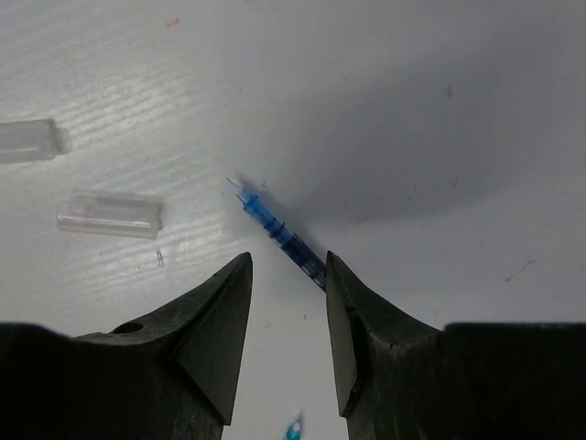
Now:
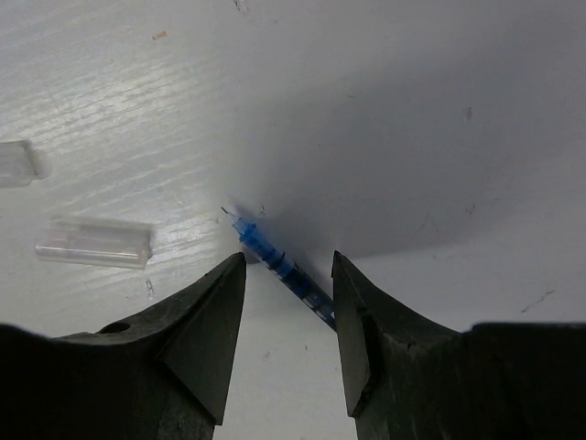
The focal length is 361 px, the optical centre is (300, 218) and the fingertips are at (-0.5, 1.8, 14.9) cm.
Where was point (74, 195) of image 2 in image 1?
[93, 169]
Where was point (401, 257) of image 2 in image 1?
[391, 226]
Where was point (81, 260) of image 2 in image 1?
[97, 230]
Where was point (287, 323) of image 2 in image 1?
[287, 291]
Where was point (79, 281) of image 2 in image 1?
[95, 251]
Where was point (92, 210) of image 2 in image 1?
[109, 183]
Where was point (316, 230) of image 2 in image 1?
[313, 201]
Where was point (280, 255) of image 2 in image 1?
[280, 224]
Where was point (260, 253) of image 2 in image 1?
[262, 222]
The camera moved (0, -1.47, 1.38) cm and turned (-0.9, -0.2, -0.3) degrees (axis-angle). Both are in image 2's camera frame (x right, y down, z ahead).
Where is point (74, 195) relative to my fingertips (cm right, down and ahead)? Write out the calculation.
In image 1: (93, 169)
Lens distortion: small
With the camera's turn undone = (93, 169) rotated by (0.9, 0.2, 0.3) degrees = (94, 162)
Shift in y = 162 - 195 = -33 px
Pixels from centre = 162 - 218 = -56 px
Depth = (focal length * move down - pixels from centre * move ahead) / shift = (361 * (-1.47) - (-56) * 1.38) / (-33) = (-530.67 - (-77.28)) / (-33) = -453.39 / (-33) = 13.7 cm
Right of the camera = (x - centre x) * depth / focal length = (74 - 300) * 13.7 / 361 = -8.6 cm
Down from the camera = (y - centre y) * depth / focal length = (195 - 218) * 13.7 / 361 = -0.9 cm
From the fingertips = (right, down, depth) - fingertips = (-8.6, -0.9, 13.7) - (-0.5, 1.8, 14.9) = (-8.1, -2.7, -1.2) cm
Is that point where the fingertips would close? no
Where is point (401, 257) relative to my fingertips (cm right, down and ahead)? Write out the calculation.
In image 1: (391, 226)
Lens distortion: small
With the camera's turn undone = (391, 226) rotated by (0.9, 0.2, 0.3) degrees = (392, 221)
Shift in y = 221 - 257 = -36 px
Pixels from centre = 221 - 218 = 3 px
Depth = (focal length * move down - pixels from centre * move ahead) / shift = (361 * (-1.47) - 3 * 1.38) / (-36) = (-530.67 - 4.14) / (-36) = -534.81 / (-36) = 14.9 cm
Right of the camera = (x - centre x) * depth / focal length = (401 - 300) * 14.9 / 361 = 4.2 cm
Down from the camera = (y - centre y) * depth / focal length = (257 - 218) * 14.9 / 361 = 1.6 cm
From the fingertips = (right, down, depth) - fingertips = (4.2, 1.6, 14.9) - (-0.5, 1.8, 14.9) = (4.7, -0.2, 0.0) cm
Is that point where the fingertips would close? maybe
